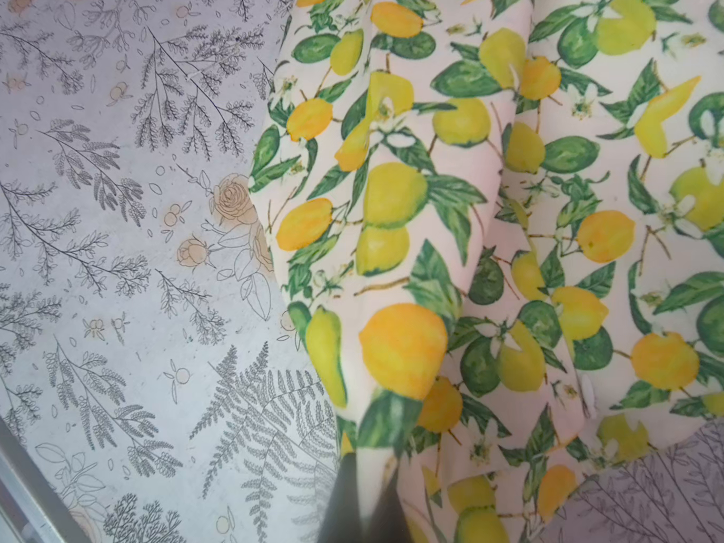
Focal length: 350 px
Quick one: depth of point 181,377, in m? Maybe 0.197 m.
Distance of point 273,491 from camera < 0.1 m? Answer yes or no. No.
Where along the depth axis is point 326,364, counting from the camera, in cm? About 9.7 cm from the camera.
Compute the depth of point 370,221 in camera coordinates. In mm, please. 102 mm from the camera.
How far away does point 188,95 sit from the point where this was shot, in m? About 0.233 m from the camera.
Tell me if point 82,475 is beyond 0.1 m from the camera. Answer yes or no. Yes.
